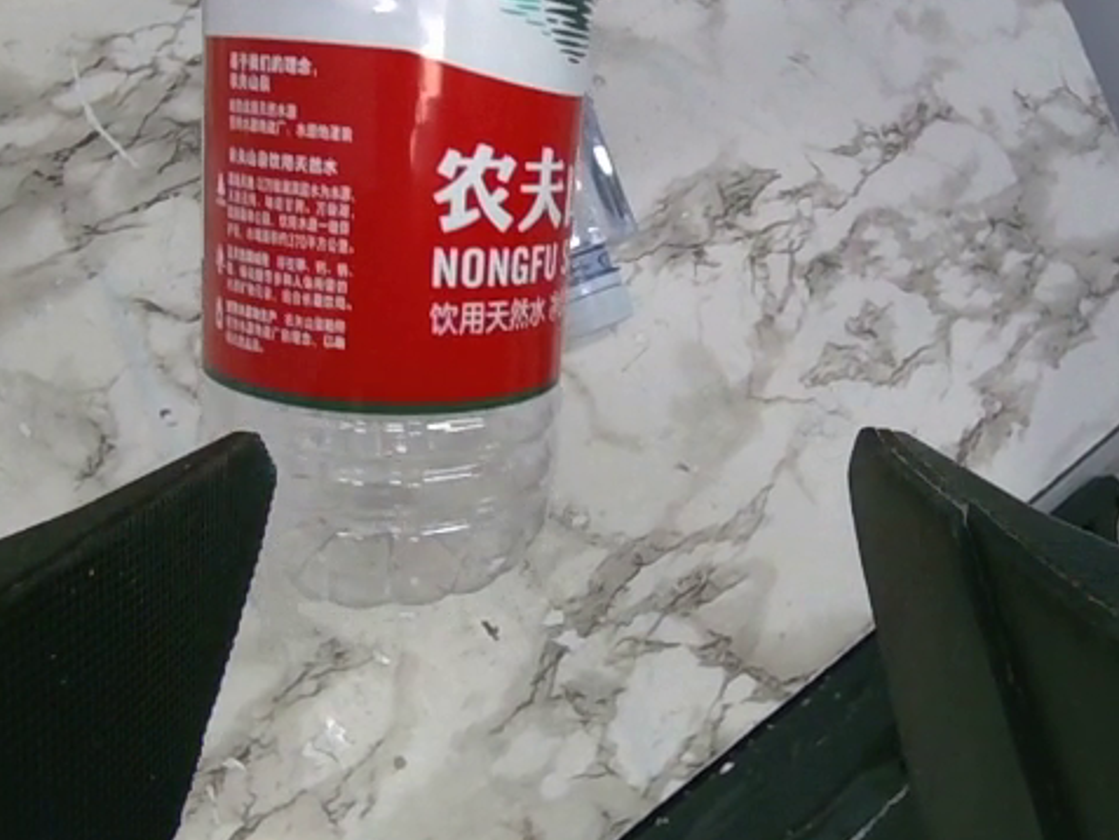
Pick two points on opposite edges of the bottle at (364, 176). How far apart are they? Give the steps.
True size ≈ 5.7 cm
Edge pixels: (206, 176), (574, 177)
Apparent size = √((574 - 206)² + (177 - 176)²) = 368 px
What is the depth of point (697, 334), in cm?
44.3
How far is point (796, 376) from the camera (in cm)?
46.7
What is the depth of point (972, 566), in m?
0.10
